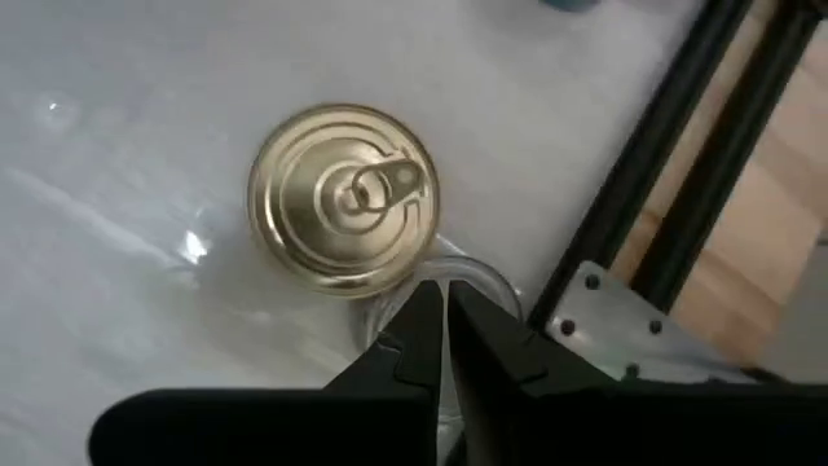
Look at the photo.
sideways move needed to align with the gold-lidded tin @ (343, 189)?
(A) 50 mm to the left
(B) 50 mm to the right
A
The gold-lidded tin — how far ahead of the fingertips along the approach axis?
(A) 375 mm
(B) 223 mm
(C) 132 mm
C
